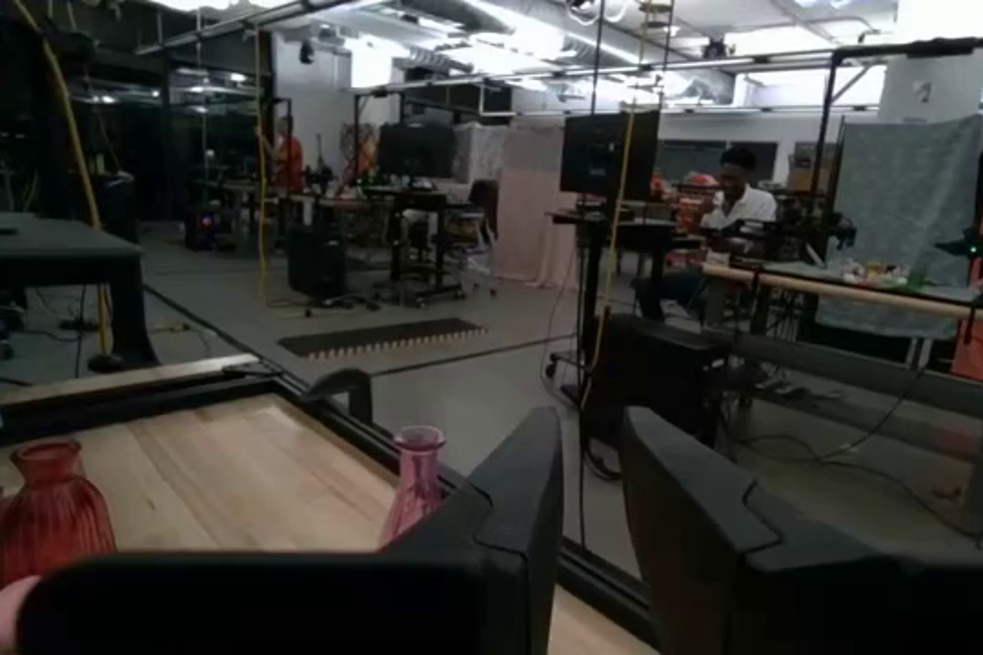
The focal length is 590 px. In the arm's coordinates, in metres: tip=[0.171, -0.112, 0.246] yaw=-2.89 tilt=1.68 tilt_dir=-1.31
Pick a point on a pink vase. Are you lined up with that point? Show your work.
Pink vase: pixel (414, 483)
Going straight down, the gripper lands: below the image
Error right in the image ≈ -0.079 m
Error up in the image ≈ 0.245 m
Image right, in the arm's axes = (cos(yaw), sin(yaw)) = (cos(-2.89), sin(-2.89)) = (-0.969, -0.249)
Image up, in the arm's axes = (-sin(yaw), cos(yaw)) = (0.249, -0.969)
Move = error right × image right + error up × image up = -0.079 × (-0.969, -0.249) + 0.245 × (0.249, -0.969) = (0.138, -0.218) m
Target = tip + move = (0.171, -0.112) + (0.138, -0.218) = (0.309, -0.330) m
Distance to move = √(0.138² + (-0.218)²) = 0.258 m
Lined up (within 0.02 m)? 0.258 ≥ 0.02, so no
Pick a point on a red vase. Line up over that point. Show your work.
Red vase: pixel (44, 510)
Going straight down, the gripper lands: below the image
Error right in the image ≈ -0.322 m
Error up in the image ≈ 0.244 m
Image right, in the arm's axes = (cos(yaw), sin(yaw)) = (cos(-2.89), sin(-2.89)) = (-0.969, -0.249)
Image up, in the arm's axes = (-sin(yaw), cos(yaw)) = (0.249, -0.969)
Move = error right × image right + error up × image up = -0.322 × (-0.969, -0.249) + 0.244 × (0.249, -0.969) = (0.373, -0.156) m
Target = tip + move = (0.171, -0.112) + (0.373, -0.156) = (0.544, -0.268) m
Distance to move = √(0.373² + (-0.156)²) = 0.404 m
Lined up before the move (within 0.02 m)? 0.404 ≥ 0.02, so no
